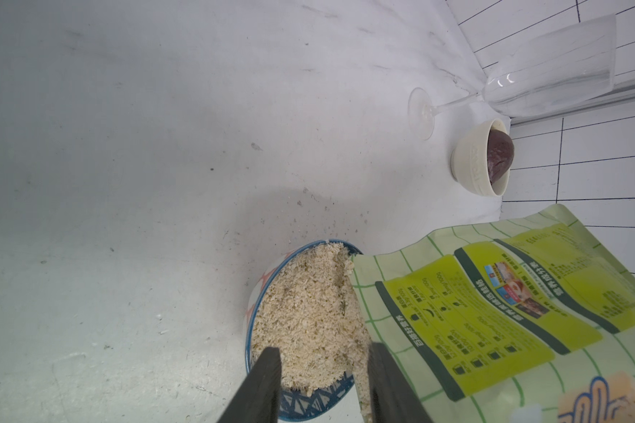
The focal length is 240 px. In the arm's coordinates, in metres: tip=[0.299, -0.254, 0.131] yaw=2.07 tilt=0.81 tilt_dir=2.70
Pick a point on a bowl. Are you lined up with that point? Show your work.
Bowl: at (467, 160)
Where the gripper would land if it went straight down: (214, 286)
Error right in the picture ≈ 0.353 m
Error up in the picture ≈ 0.122 m
Picture right, in the arm's axes = (cos(yaw), sin(yaw)) = (cos(2.07), sin(2.07)) = (-0.479, 0.878)
Picture up, in the arm's axes = (-sin(yaw), cos(yaw)) = (-0.878, -0.479)
Move = error right * picture right + error up * picture up = 0.353 * (-0.479, 0.878) + 0.122 * (-0.878, -0.479) = (-0.276, 0.251) m
Target = tip + move = (0.299, -0.254) + (-0.276, 0.251) = (0.023, -0.003) m
Length of the move = sqrt((-0.276)^2 + 0.251^2) = 0.373 m
Lined up (within 0.02 m)? 0.373 >= 0.02, so no
